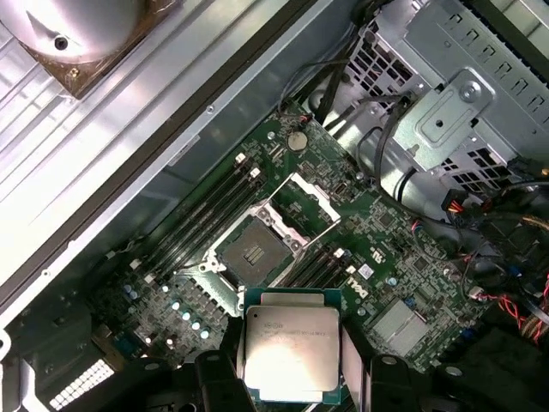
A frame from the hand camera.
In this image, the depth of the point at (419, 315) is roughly 34.5 cm.
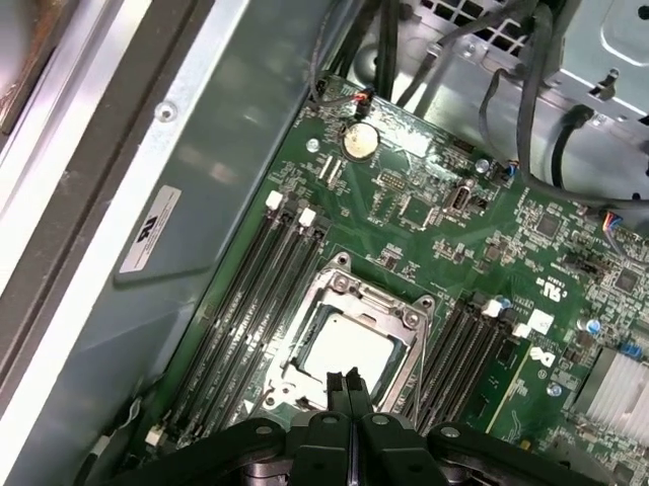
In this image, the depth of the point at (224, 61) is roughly 9.2 cm.
